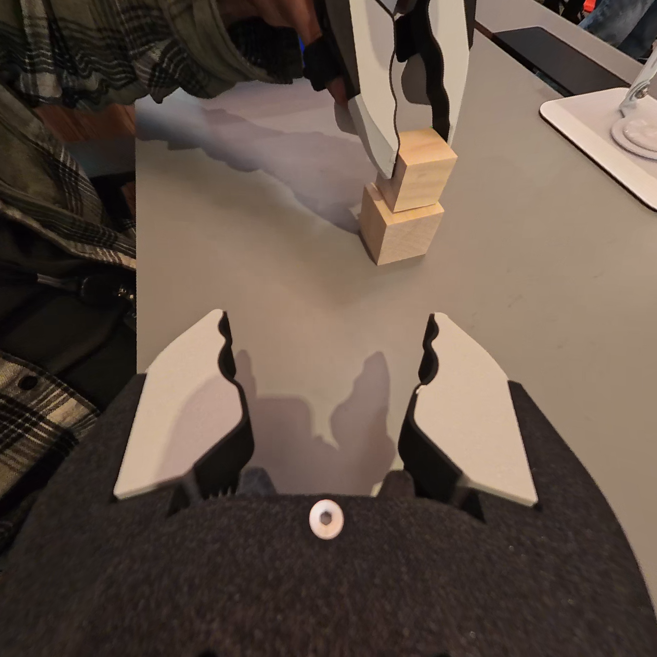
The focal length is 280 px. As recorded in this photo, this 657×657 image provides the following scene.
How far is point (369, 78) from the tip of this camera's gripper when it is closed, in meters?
0.144

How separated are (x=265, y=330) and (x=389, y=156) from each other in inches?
6.29

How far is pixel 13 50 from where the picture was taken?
24.2 centimetres

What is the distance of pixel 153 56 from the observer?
0.798 feet

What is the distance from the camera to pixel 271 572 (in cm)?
4.3

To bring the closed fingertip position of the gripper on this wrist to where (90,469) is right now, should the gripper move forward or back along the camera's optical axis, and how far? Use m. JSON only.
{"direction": "back", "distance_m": 0.084}

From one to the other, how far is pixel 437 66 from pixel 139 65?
259mm

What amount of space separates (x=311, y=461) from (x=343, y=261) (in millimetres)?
174

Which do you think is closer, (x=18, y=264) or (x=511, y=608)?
(x=511, y=608)

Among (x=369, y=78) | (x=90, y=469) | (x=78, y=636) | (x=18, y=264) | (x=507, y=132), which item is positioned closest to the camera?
(x=78, y=636)

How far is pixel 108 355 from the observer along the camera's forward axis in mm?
285

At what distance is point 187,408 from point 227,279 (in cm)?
20.1

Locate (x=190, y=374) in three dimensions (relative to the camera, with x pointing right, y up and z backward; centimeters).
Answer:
(-4.2, -1.4, -8.5)

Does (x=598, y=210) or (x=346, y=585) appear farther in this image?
(x=598, y=210)

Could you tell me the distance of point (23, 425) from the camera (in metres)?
0.224

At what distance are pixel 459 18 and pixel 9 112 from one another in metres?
0.377

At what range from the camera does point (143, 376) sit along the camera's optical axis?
3.31 inches

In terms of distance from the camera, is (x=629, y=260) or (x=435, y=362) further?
(x=629, y=260)

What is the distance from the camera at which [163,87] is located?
0.272 m

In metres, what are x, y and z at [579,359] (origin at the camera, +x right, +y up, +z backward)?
(0.199, -0.024, -0.219)

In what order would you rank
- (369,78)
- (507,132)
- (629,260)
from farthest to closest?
(507,132) > (629,260) > (369,78)

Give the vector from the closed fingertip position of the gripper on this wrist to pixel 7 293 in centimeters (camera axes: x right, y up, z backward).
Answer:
(-25.3, 1.9, -7.3)

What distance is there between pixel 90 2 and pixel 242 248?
0.214 metres

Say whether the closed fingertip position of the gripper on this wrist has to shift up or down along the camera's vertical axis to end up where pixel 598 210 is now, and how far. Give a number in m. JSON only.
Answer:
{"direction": "up", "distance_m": 0.116}

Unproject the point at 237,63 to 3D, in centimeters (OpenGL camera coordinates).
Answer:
(-7.3, 21.3, -22.2)

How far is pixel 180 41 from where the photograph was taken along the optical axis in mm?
223

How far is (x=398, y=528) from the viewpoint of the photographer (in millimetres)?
48
